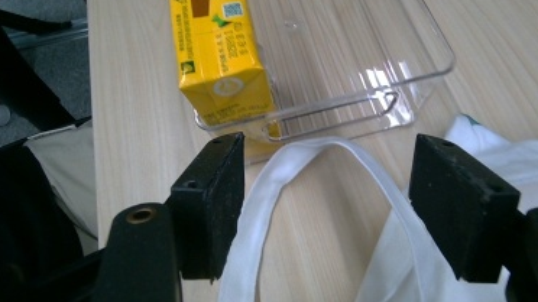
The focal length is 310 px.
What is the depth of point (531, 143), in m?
0.199
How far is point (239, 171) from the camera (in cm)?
9.2
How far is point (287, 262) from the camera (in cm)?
21.7
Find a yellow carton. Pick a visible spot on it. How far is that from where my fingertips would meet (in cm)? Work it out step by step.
Where the fingertips would meet: pixel (322, 155), depth ≈ 11.2 cm
Yellow carton: pixel (224, 87), depth ≈ 15.1 cm
Ahead = object depth - fingertip depth = 15.1 - 11.2 = 3.9 cm
Right of the fingertips ≈ -4.4 cm
Down from the fingertips ≈ -3.0 cm
Distance = sqrt(ahead^2 + right^2 + down^2) = sqrt(3.9^2 + (-4.4)^2 + (-3.0)^2) = 6.6 cm
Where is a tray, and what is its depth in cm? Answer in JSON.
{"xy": [356, 54], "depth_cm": 28.1}
